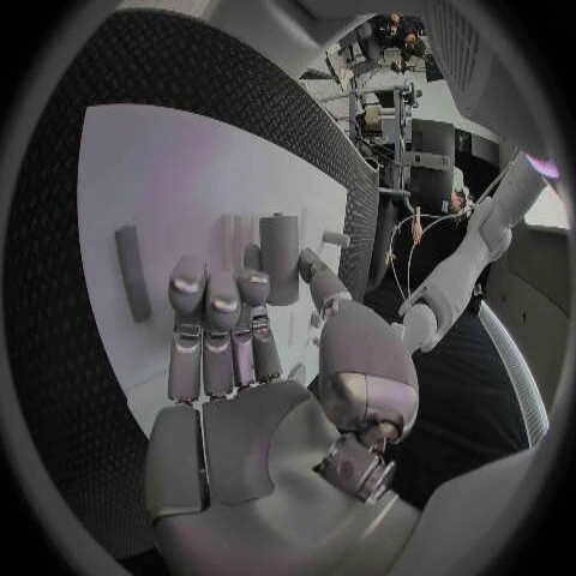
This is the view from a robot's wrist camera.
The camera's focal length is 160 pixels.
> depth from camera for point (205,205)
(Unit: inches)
4.4 in or so.
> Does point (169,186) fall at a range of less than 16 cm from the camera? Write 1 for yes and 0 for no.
1
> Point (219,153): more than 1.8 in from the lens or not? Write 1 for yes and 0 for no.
1
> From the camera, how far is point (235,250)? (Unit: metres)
Its depth is about 0.139 m.
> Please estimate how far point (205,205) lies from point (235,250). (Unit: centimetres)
It's about 4.1 cm.
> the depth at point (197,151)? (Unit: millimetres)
Roughly 95 mm from the viewpoint.
